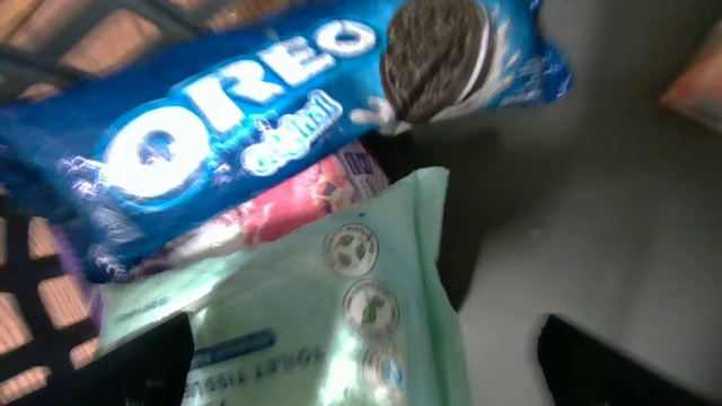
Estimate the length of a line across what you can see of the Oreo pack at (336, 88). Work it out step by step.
Real span ≈ 18.1 cm
Endpoints: (22, 202), (534, 18)
Apparent span = √((534 − 22)² + (202 − 18)²) = 544 px
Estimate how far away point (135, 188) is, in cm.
10.5
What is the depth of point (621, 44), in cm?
13.9
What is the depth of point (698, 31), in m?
0.13
